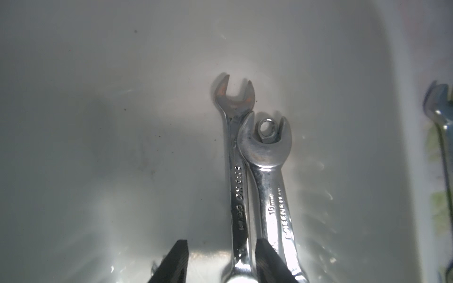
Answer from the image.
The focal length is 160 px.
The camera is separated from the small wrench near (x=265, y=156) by 11 centimeters.
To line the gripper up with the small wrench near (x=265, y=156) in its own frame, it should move 3 centimeters to the right and 3 centimeters up.
